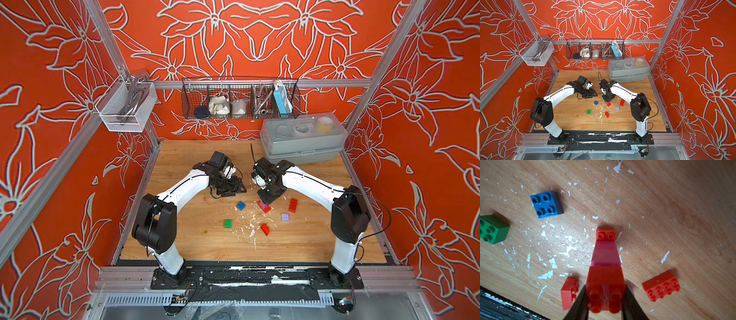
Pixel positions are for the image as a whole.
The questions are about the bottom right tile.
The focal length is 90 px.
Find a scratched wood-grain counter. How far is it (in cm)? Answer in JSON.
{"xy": [674, 201], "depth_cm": 14.8}
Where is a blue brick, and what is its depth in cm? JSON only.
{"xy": [546, 204], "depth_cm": 13.1}
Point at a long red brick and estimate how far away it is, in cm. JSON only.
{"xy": [661, 285], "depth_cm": 17.5}
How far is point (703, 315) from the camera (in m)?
0.227
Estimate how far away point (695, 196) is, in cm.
14.6
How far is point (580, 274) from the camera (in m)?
0.190
